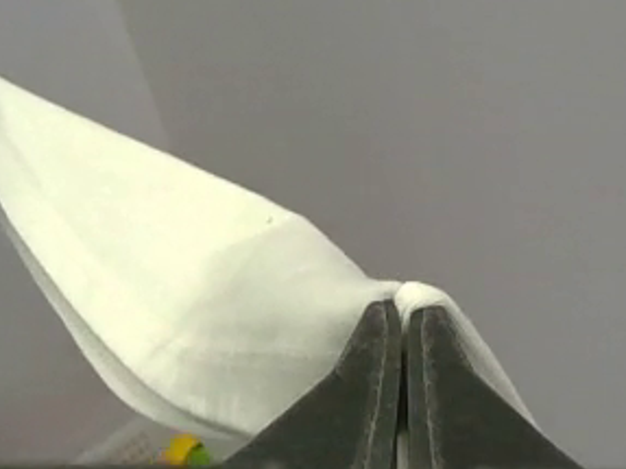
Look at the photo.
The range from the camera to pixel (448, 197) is 29 in.
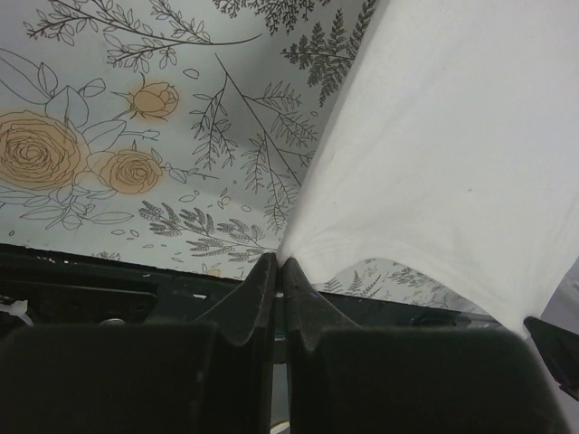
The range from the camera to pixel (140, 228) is 8 in.
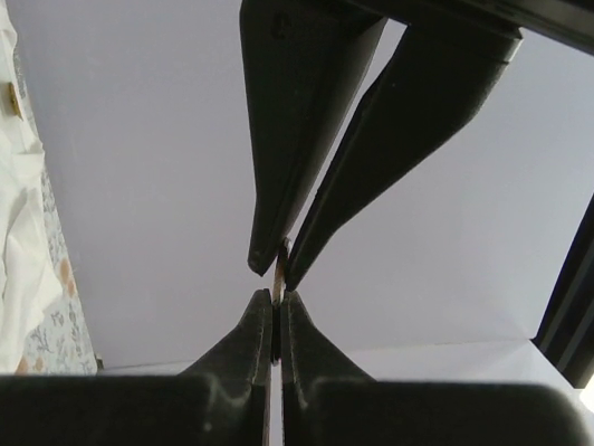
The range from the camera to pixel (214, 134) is 27 in.
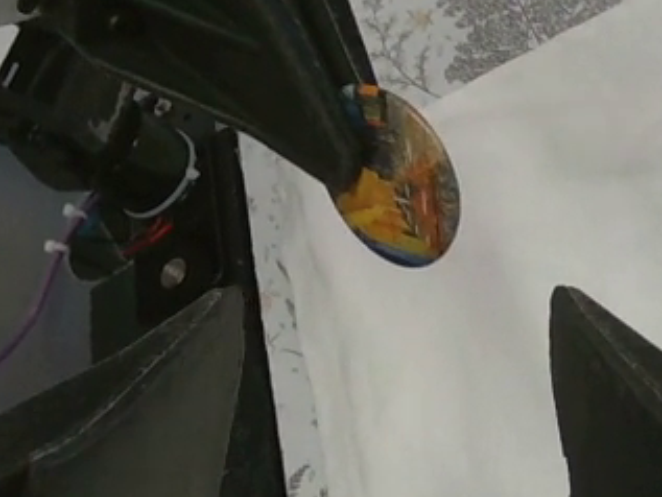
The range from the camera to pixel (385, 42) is 20 in.
